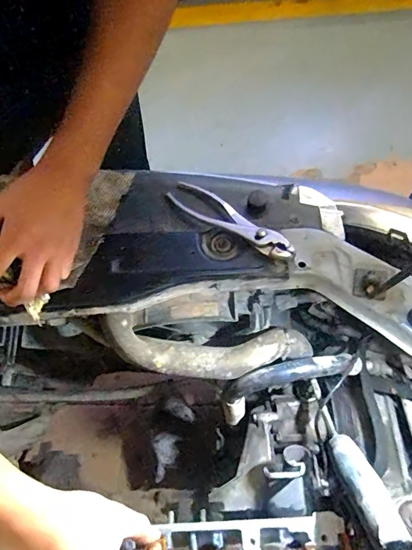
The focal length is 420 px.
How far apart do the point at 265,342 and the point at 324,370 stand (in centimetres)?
8.2

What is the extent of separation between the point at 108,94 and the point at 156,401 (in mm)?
695

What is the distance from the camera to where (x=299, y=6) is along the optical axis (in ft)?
6.150

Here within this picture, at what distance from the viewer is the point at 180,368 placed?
534mm

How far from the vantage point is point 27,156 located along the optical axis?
62.6 cm

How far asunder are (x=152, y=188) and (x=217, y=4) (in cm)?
174.1

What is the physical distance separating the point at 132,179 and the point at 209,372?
0.285 metres

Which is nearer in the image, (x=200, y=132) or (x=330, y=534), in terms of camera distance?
(x=330, y=534)

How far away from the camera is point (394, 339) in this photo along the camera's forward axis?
1.557 ft

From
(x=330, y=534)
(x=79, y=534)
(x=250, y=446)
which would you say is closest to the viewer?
(x=79, y=534)

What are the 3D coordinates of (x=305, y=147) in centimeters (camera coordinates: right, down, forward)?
(41.2, -52.3, 170.7)

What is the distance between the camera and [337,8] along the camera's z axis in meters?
1.857

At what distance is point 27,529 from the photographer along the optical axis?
33.1 cm

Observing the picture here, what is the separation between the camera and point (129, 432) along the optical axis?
4.171ft

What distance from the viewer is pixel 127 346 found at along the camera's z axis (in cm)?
51.2

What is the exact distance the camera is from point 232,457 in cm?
90.9

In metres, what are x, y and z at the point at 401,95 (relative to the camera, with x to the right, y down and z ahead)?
(0.776, -0.711, 1.640)

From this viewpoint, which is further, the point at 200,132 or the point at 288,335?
the point at 200,132

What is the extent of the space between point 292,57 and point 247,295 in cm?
171.6

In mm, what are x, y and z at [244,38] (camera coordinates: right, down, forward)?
(178, -1093, 1909)

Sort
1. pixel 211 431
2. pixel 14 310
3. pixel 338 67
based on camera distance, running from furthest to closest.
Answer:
pixel 338 67 > pixel 211 431 > pixel 14 310

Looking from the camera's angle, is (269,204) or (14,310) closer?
(14,310)

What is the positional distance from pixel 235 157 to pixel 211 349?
4.231 feet
